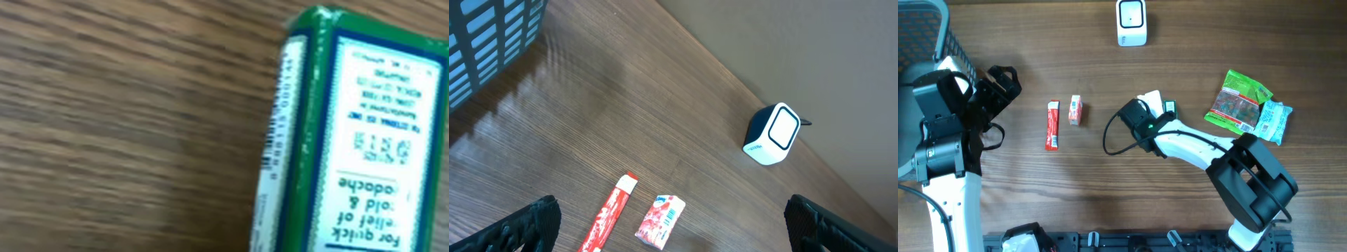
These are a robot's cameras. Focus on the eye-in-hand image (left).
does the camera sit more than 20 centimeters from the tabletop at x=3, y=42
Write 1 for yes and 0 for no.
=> 0
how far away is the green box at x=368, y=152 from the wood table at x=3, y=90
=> approximately 6.8 centimeters
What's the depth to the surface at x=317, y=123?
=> approximately 8.6 centimeters
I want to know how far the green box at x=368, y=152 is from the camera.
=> approximately 8.9 centimeters
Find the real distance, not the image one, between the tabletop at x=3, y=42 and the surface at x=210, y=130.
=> approximately 4.3 centimeters
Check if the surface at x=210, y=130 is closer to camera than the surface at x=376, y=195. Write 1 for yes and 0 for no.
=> 0
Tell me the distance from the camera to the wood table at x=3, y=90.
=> approximately 9.6 centimeters
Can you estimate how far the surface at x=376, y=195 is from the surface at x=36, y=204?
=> approximately 6.3 centimeters
